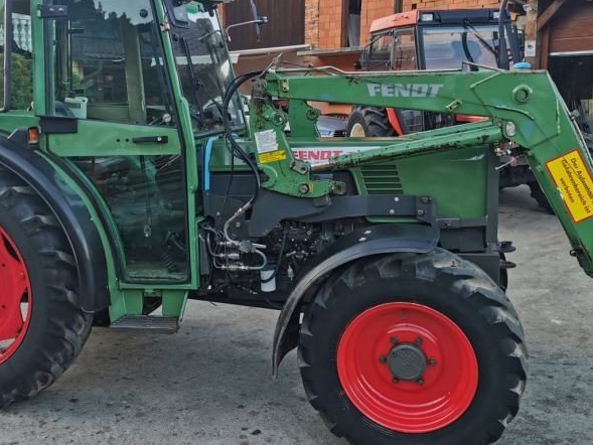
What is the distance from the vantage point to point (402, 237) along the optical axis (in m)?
2.99

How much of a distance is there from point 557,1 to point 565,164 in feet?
24.7

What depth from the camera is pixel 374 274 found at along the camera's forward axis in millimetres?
2865

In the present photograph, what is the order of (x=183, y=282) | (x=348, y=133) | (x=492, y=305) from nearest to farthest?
(x=492, y=305) → (x=183, y=282) → (x=348, y=133)

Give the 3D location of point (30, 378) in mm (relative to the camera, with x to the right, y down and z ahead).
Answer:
(-1262, 738, 3188)

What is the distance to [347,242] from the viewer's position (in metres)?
3.14

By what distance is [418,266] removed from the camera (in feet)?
9.32

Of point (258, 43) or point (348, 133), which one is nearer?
point (348, 133)

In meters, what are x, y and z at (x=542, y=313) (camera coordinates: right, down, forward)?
(1.71, 0.63, 4.87)

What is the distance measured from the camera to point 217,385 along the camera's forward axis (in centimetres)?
365

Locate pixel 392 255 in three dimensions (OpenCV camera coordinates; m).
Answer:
(0.41, 0.14, 2.92)

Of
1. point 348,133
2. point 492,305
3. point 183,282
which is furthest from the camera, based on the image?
point 348,133

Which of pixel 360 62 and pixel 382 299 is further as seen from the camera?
pixel 360 62

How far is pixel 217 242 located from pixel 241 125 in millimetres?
808

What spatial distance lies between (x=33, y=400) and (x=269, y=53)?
1088 centimetres

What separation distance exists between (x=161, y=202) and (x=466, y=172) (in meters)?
1.46

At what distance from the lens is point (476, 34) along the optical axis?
27.0 ft

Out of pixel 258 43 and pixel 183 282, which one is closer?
pixel 183 282

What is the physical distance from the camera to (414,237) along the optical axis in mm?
3001

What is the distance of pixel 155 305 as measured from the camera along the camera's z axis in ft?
11.6

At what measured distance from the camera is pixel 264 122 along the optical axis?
311 cm

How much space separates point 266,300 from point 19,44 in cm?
179

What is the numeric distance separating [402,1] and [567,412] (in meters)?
10.5
